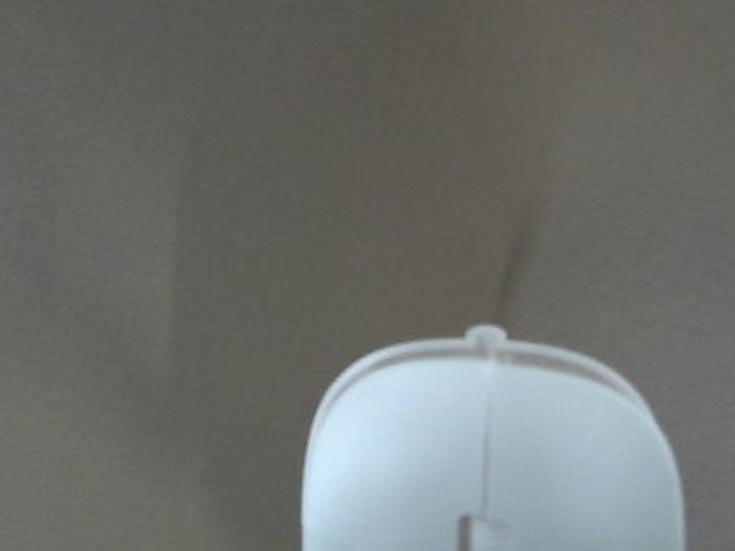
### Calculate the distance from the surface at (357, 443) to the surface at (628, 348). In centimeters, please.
Somewhere around 6.1cm.

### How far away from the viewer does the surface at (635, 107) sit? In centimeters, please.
14.6cm or so.

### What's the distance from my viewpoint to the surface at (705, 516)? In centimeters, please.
Approximately 18.1cm.

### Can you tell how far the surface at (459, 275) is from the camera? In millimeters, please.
Around 161mm.

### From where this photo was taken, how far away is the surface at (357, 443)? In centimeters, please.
I'd estimate 14.2cm.

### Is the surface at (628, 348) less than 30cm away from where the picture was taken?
Yes.

